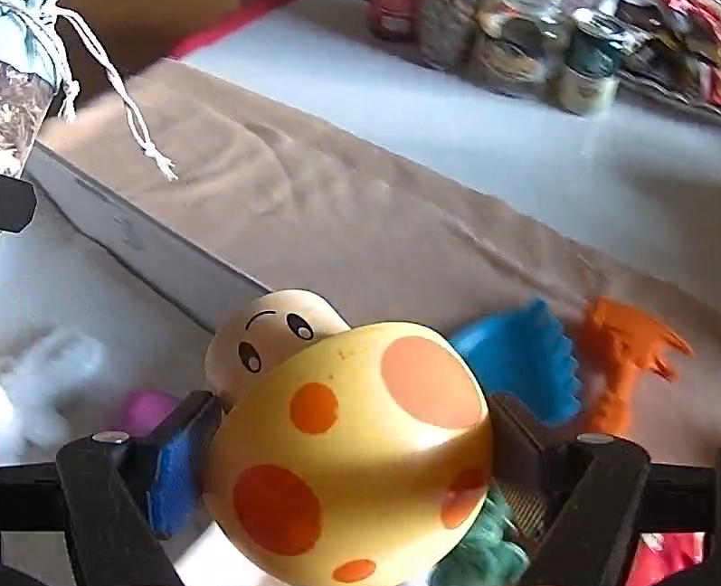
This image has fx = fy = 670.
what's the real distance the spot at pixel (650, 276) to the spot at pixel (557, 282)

approx 8 centimetres

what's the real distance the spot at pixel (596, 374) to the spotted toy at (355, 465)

approx 35 centimetres

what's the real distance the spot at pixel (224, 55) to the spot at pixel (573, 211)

approx 39 centimetres

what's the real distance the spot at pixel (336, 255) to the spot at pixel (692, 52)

approx 44 centimetres

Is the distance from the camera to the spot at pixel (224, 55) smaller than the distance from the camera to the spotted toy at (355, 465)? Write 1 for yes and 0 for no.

0

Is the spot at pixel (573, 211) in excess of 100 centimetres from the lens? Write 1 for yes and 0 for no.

0

